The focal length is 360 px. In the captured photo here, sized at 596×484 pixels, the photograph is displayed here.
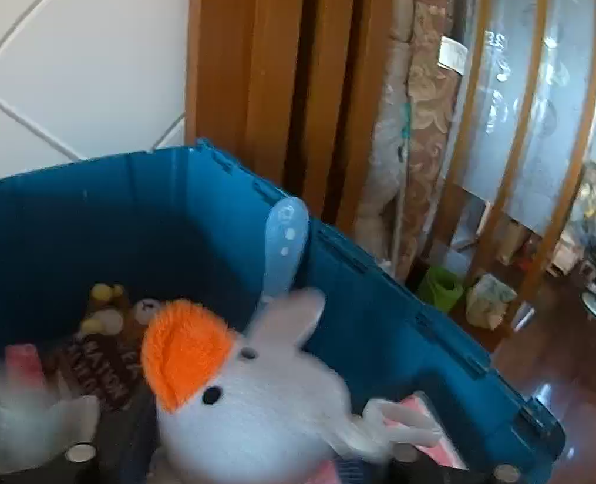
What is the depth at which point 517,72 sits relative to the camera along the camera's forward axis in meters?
0.955

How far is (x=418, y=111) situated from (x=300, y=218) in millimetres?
808

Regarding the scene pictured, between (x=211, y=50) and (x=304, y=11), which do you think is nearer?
(x=211, y=50)

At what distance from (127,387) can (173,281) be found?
304 mm

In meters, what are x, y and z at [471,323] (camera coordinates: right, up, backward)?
(0.638, -0.271, -1.189)

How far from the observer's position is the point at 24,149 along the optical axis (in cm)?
54.3

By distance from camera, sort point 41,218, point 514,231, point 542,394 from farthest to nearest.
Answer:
1. point 514,231
2. point 542,394
3. point 41,218

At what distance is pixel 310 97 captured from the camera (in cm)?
74.8

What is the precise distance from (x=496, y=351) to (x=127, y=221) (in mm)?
1237

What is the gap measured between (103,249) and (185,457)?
18.85 inches

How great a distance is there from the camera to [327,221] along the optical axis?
100.9 centimetres

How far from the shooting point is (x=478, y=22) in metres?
0.911

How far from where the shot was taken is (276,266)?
0.322m

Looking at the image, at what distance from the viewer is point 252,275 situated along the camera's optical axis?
0.406 m

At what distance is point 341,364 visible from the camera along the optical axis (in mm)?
295

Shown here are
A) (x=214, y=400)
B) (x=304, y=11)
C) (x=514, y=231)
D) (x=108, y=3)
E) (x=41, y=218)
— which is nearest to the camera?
(x=214, y=400)

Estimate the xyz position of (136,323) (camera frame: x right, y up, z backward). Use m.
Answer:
(-0.217, -0.108, -0.445)

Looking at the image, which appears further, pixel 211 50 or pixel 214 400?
pixel 211 50

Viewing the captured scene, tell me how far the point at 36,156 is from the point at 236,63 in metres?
0.435

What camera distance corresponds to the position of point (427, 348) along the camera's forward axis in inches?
8.91

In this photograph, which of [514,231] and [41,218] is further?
[514,231]

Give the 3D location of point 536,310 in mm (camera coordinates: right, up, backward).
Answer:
(1842, -439, -2294)

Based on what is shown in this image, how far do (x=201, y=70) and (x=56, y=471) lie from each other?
682 mm
